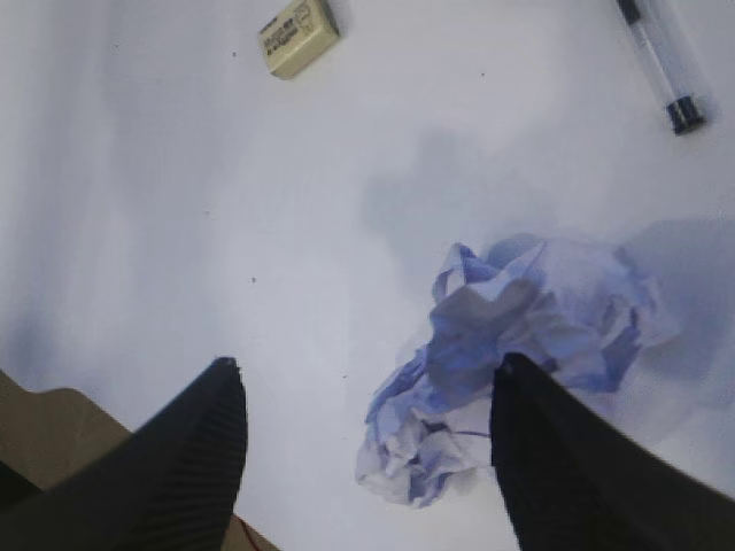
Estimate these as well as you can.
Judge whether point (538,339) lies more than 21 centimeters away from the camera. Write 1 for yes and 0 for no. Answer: 0
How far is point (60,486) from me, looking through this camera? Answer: 7.3 centimeters
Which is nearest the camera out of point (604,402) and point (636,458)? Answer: point (636,458)
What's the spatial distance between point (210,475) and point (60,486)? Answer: 2.7 centimeters
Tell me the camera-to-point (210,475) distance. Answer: 9.5 centimeters
